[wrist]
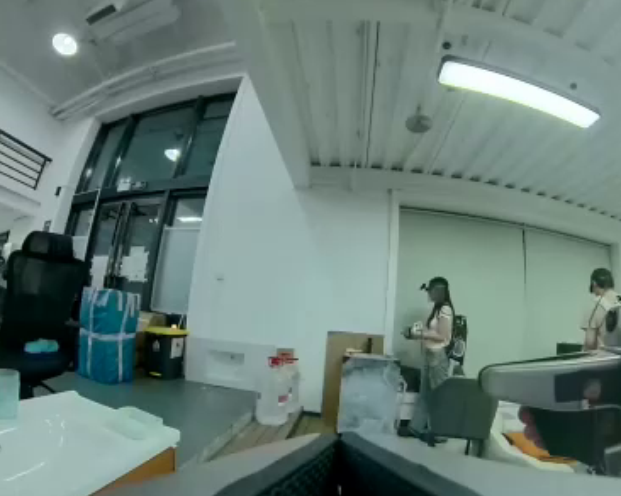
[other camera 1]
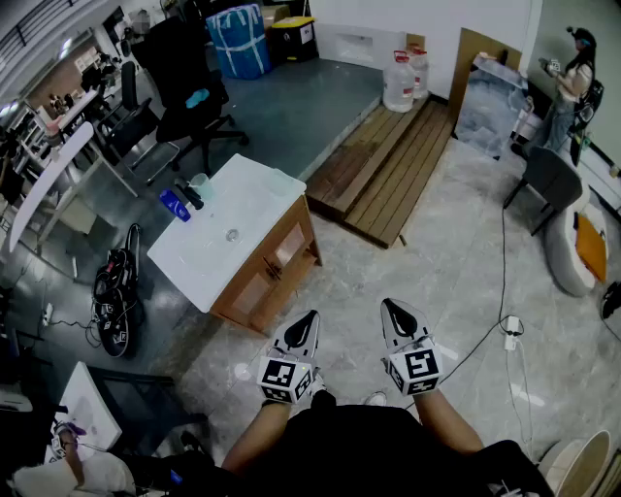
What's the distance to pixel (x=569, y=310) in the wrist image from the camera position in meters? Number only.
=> 2.31
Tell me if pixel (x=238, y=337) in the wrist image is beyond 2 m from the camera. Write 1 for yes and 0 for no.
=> 1
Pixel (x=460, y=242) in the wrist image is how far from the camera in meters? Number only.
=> 2.80
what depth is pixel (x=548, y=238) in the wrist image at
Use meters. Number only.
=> 2.65
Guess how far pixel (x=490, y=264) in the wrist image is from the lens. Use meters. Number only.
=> 2.66
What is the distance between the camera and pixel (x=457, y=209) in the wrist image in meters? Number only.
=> 2.87
